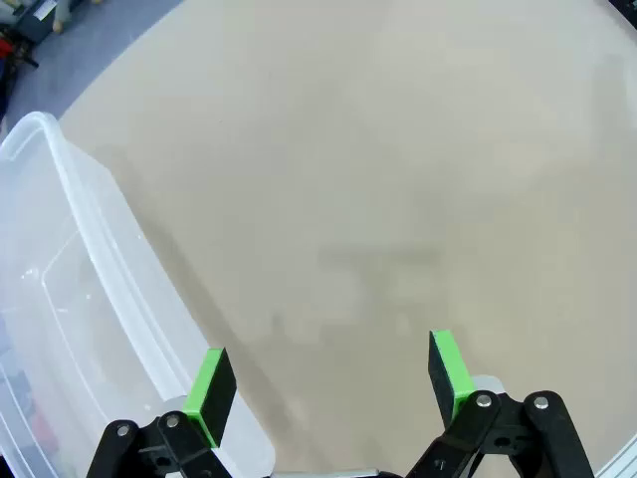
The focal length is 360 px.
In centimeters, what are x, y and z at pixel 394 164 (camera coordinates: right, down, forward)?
(5.0, -6.6, 25.0)

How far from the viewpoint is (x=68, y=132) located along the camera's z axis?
0.304m

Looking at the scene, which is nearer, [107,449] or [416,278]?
[107,449]

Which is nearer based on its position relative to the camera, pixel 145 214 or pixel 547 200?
pixel 547 200

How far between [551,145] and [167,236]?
31.5cm

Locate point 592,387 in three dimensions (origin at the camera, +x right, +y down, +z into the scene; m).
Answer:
(0.209, 0.103, 0.213)

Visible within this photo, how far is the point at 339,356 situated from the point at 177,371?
0.376ft

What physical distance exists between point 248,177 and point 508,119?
0.207m

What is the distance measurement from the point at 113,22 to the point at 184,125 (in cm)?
174.4

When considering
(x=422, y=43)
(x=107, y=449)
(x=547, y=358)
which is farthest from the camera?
(x=422, y=43)

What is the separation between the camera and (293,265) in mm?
254

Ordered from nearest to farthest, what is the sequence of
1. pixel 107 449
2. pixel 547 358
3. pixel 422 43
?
pixel 107 449 → pixel 547 358 → pixel 422 43

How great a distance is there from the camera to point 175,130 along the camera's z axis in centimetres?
28.0

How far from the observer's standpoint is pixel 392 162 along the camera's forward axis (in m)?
0.251

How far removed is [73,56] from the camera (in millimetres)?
1325

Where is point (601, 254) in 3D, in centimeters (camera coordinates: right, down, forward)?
(21.4, -0.1, 22.1)

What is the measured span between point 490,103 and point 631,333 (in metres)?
0.220

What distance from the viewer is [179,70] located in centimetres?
28.7

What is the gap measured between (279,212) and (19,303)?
0.313m

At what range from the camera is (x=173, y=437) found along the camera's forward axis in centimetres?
8.7

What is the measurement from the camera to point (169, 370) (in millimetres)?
163

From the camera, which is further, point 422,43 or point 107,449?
point 422,43

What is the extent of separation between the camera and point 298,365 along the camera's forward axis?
0.810 feet
